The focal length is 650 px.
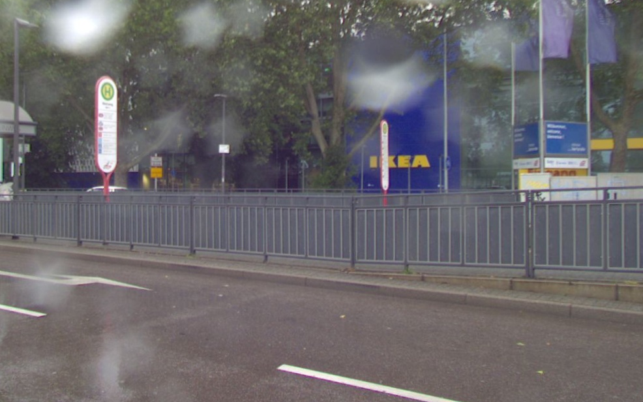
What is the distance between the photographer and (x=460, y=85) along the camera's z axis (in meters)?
40.1

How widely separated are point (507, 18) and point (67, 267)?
22.5 meters

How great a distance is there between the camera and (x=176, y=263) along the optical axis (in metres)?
9.65

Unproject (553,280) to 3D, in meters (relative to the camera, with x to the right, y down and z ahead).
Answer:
(2.40, 0.81, 7.56)

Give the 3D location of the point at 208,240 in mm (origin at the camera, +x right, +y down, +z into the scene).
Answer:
(-1763, 609, 10053)

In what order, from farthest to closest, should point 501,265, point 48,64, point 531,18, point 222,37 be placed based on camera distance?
point 48,64 > point 222,37 > point 531,18 > point 501,265

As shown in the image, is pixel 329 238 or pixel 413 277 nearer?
pixel 413 277

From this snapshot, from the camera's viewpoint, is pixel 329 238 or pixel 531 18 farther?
pixel 531 18

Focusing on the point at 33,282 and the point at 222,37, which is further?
the point at 222,37

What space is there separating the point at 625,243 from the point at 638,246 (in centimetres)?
12

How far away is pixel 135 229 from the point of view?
10877mm

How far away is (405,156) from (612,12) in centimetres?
2480

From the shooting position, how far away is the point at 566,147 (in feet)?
106

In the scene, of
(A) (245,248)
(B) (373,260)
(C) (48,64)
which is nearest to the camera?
(B) (373,260)

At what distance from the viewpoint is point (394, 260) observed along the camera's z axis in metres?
8.52

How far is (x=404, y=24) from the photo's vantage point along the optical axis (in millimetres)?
28545

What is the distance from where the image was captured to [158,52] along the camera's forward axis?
142 ft

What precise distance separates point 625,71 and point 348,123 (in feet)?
51.5

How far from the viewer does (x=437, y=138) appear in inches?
2368

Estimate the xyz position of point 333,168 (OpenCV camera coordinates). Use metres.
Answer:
(0.55, -1.73, 36.71)

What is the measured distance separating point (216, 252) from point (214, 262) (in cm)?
32

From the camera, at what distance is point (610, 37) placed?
3307 centimetres

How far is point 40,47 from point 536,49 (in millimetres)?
29223
